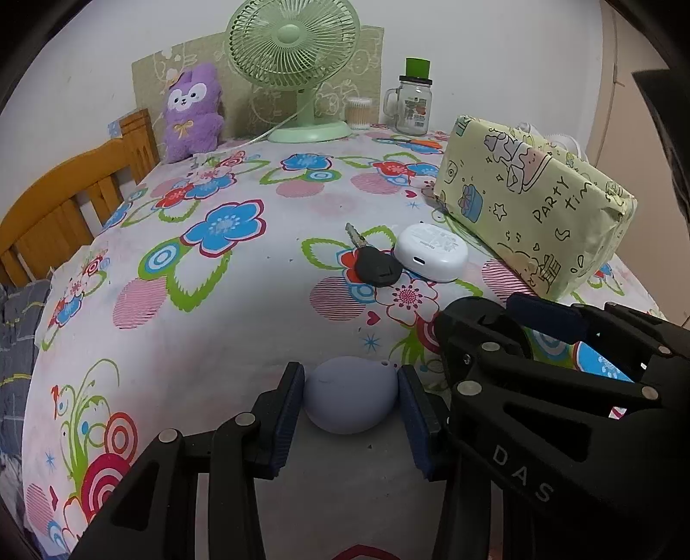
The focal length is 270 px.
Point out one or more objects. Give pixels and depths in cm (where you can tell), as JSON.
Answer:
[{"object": "purple plush", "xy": [190, 112], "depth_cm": 37.8}, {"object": "green lid", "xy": [418, 68]}, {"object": "green fan", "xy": [297, 55]}, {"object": "lavender rounded case", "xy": [349, 397], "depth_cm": 10.0}]

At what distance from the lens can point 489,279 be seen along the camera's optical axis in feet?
0.586

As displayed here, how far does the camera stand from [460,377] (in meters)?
0.115

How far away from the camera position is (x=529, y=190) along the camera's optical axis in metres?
0.146

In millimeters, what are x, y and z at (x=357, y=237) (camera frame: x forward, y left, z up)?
(209, -10, 34)

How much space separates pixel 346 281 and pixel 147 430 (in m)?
0.152

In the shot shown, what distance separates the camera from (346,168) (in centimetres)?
32.7

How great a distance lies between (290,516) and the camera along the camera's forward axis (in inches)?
2.91

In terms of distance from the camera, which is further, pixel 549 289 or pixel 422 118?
pixel 422 118

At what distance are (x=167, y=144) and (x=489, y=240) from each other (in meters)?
0.587

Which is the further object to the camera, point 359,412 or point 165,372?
point 165,372

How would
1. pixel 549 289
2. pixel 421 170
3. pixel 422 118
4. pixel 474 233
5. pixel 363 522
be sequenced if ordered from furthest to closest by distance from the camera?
1. pixel 422 118
2. pixel 421 170
3. pixel 474 233
4. pixel 549 289
5. pixel 363 522

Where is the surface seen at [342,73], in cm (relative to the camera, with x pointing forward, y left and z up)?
(49.5, 0.7, 49.6)

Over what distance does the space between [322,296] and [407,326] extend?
55 millimetres

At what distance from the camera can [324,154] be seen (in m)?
0.378

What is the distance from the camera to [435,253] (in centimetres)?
16.5

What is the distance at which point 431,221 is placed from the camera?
0.763 ft

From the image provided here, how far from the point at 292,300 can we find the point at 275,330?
2.4 centimetres
